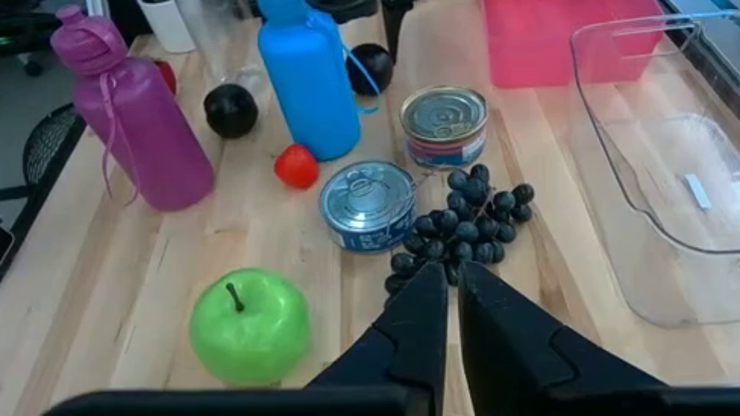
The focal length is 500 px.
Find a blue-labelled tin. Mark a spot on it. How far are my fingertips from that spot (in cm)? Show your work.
Where the fingertips would meet: at (459, 290), depth: about 10.9 cm
Blue-labelled tin: at (366, 202), depth: about 42.8 cm
Forward = object depth - fingertip depth = 42.8 - 10.9 = 31.9 cm
Right of the fingertips: about -5.0 cm
Down from the fingertips: about -2.2 cm
Straight-line distance = sqrt(forward^2 + right^2 + down^2) = sqrt(31.9^2 + (-5.0)^2 + (-2.2)^2) = 32.4 cm
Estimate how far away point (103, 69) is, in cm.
38.2
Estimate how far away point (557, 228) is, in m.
0.43
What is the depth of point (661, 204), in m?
0.43
